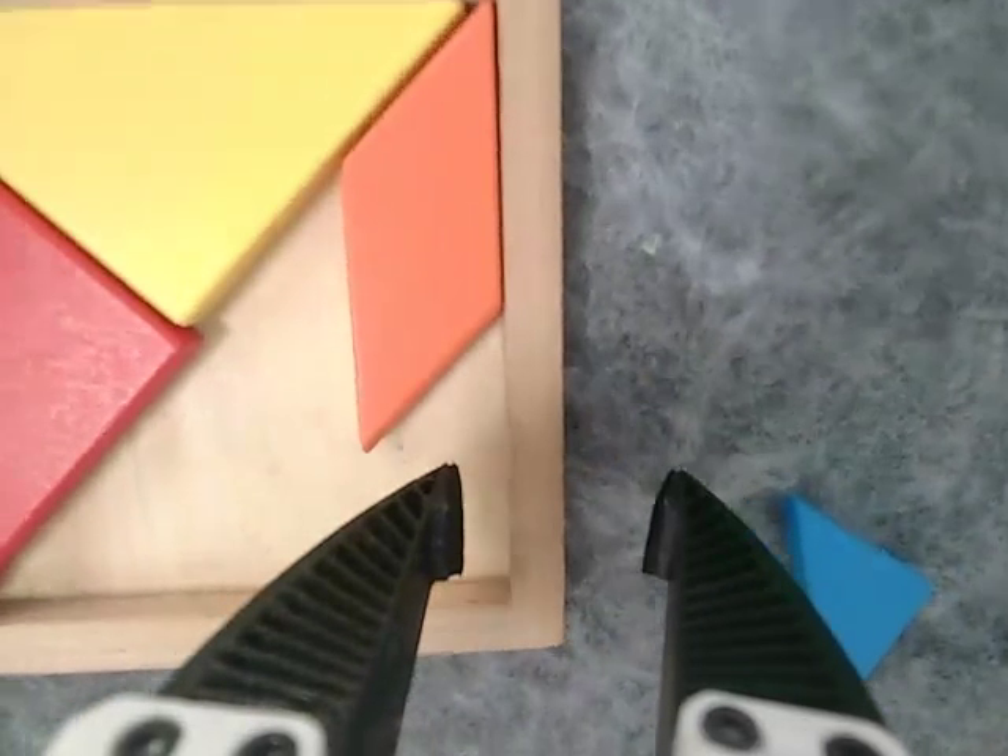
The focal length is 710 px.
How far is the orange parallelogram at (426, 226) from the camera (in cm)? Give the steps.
Physical size ≈ 2.6 cm
Endpoints: (344, 229), (502, 225)
Size in the image = sqrt((502 - 344)^2 + (229 - 225)^2) = 158 px
Distance = focal length * physical size / size in the image = 710 * 2.6 / 158 = 11.7 cm
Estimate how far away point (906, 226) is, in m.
0.129
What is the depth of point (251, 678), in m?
0.079
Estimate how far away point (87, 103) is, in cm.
11.3
